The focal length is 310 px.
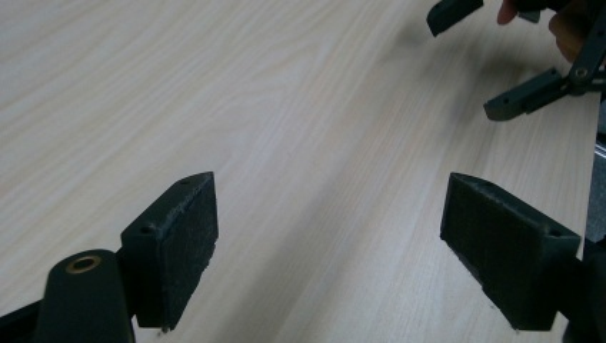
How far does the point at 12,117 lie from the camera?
0.642 feet

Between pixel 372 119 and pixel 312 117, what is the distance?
0.046 metres

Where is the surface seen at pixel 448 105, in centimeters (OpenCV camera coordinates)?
(11.7, -5.4, 25.0)

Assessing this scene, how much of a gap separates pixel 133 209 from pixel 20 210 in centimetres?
5.9

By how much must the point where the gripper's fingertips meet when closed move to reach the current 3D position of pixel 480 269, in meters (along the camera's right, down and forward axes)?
(0.037, 0.018, -0.033)

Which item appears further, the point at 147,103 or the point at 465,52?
the point at 465,52

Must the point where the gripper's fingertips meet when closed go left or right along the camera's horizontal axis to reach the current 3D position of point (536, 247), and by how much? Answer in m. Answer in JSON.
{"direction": "right", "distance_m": 0.039}

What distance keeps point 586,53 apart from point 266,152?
0.668 ft

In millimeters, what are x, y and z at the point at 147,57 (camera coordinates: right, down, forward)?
(-118, -86, 233)

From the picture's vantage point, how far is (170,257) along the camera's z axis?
0.068m

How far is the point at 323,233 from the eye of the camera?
18.6 centimetres

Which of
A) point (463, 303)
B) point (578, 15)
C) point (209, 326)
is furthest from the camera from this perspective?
point (578, 15)

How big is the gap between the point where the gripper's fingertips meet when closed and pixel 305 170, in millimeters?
92

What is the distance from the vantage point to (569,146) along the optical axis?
0.246 metres

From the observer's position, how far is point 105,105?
0.686 feet

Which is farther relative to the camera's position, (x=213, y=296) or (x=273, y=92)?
(x=273, y=92)

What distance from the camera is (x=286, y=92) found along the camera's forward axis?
0.235 metres

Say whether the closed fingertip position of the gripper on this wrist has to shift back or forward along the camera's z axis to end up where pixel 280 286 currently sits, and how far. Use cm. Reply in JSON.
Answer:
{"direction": "forward", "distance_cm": 5.6}

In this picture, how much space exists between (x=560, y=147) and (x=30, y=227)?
365 mm

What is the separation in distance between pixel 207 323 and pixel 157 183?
0.086 metres

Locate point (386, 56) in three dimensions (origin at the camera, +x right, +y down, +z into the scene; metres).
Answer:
(0.072, -0.100, 0.268)

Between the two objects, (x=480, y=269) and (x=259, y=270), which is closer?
(x=480, y=269)

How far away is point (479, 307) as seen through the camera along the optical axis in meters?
0.177

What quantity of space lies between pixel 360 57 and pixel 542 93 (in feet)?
0.434

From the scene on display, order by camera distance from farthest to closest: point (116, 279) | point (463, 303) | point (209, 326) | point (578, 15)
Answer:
point (578, 15) → point (463, 303) → point (209, 326) → point (116, 279)

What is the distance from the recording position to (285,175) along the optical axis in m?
0.202

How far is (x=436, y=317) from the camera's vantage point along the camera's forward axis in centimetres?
17.2
